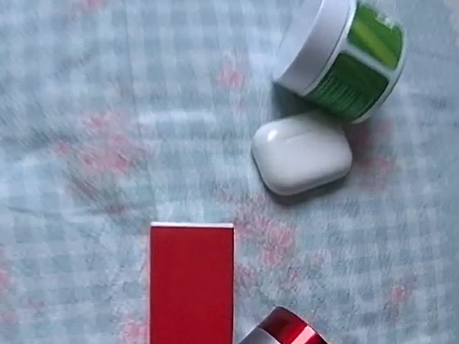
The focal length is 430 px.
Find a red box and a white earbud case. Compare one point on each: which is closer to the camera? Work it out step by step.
Red box: at (192, 326), depth ≈ 20.4 cm
White earbud case: at (302, 153), depth ≈ 23.3 cm
Depths: 20.4 < 23.3
Answer: red box
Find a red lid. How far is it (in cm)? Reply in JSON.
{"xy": [303, 341], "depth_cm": 20.7}
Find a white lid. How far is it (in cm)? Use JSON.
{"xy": [315, 39], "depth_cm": 19.4}
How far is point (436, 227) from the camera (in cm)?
26.1
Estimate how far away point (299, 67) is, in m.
0.208
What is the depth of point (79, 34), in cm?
23.4
